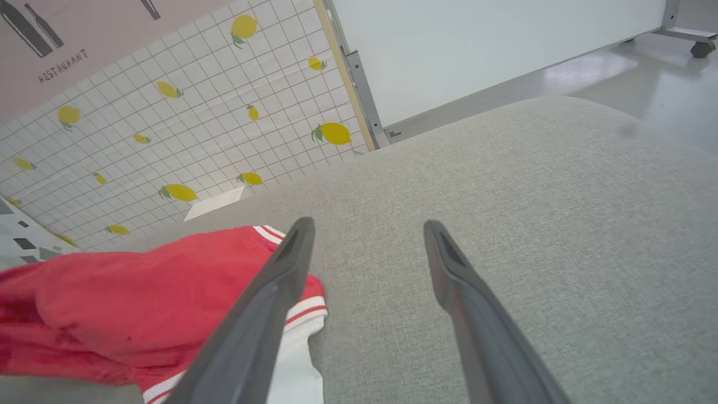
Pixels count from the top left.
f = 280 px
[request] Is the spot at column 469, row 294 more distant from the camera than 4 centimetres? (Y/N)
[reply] Y
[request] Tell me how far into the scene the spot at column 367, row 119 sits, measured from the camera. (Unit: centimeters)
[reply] 100.1 centimetres
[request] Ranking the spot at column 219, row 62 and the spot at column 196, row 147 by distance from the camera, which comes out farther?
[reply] The spot at column 196, row 147
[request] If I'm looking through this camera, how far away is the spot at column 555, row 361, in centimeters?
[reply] 16.5 centimetres
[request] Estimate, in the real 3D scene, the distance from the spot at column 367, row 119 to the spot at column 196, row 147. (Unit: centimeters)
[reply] 57.5 centimetres
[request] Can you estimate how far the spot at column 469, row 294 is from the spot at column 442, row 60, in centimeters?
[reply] 105.7 centimetres
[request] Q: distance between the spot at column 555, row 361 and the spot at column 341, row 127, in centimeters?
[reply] 81.2 centimetres
